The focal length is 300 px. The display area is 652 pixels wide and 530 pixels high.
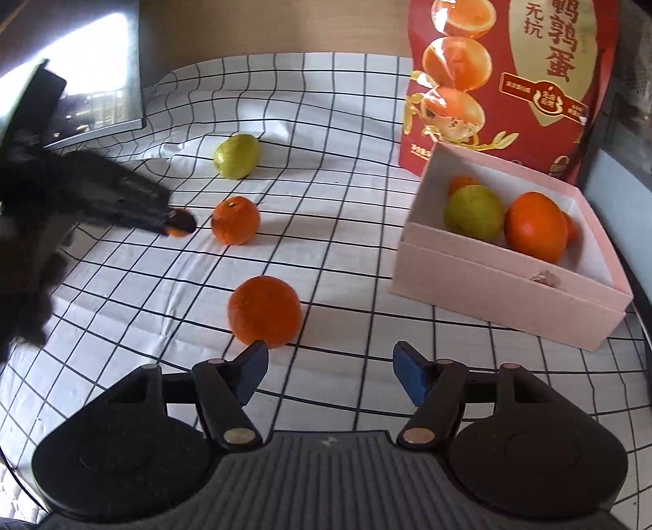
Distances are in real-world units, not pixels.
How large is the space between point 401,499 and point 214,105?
510 millimetres

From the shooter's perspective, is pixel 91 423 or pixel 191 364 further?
pixel 191 364

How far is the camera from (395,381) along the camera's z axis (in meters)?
0.185

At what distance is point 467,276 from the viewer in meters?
0.199

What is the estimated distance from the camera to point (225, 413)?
2.53 inches

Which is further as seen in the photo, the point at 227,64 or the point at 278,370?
the point at 227,64

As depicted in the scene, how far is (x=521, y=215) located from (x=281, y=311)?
0.230 meters

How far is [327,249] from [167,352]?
0.165 metres

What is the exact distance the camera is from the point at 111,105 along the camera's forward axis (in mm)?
331

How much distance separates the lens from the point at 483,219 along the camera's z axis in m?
0.242

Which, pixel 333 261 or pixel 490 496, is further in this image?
pixel 333 261

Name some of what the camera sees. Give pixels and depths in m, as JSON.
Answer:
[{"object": "green fruit", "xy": [473, 212], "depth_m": 0.244}, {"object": "red printed bag", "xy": [509, 82], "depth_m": 0.246}, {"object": "large orange", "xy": [264, 311], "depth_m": 0.179}, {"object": "pink box", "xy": [509, 285], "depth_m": 0.188}]

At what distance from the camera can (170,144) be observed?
42.2 cm

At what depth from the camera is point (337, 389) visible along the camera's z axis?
0.182 metres

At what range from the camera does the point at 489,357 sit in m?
0.194

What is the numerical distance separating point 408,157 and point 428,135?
0.166 feet

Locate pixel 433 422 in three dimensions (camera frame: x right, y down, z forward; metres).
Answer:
(0.024, 0.034, 0.062)

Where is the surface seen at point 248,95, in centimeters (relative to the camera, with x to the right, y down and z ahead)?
(-12.2, -27.4, 39.5)
